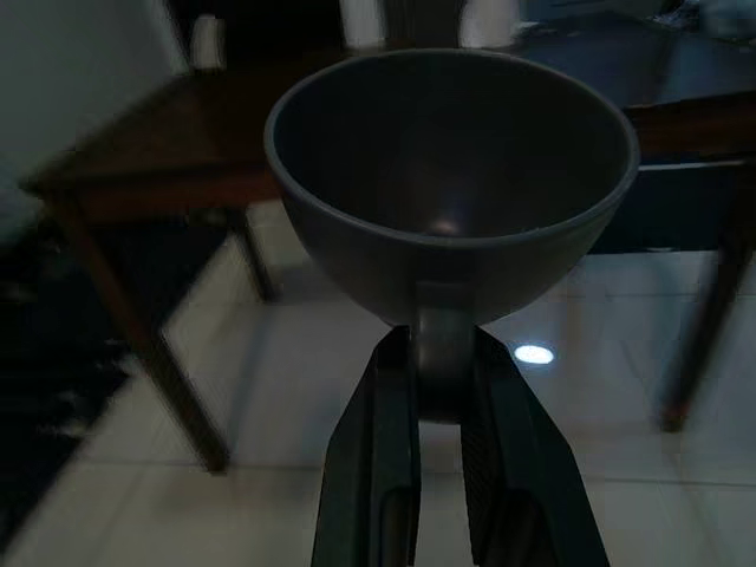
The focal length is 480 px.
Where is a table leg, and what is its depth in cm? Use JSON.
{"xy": [145, 339], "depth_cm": 70.6}
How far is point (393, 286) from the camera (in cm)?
9.9
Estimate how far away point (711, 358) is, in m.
0.743
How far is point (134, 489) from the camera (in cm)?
87.9
